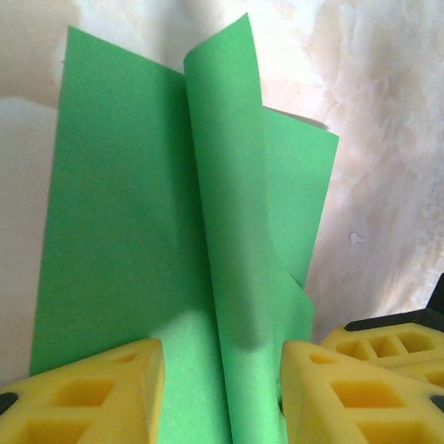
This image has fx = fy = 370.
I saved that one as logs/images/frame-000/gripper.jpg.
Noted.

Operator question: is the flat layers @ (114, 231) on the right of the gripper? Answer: No.
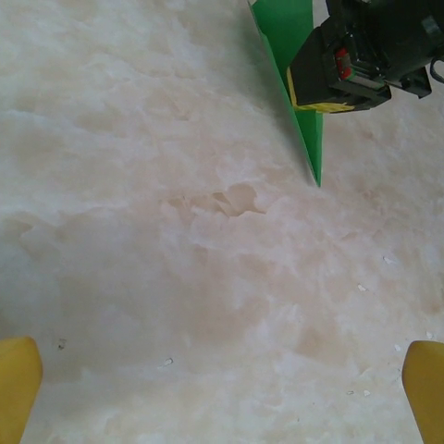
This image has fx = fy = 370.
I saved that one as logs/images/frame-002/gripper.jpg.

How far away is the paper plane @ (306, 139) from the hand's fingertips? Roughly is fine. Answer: 27 cm.
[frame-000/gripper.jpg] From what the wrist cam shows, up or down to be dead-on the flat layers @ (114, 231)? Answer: Up.
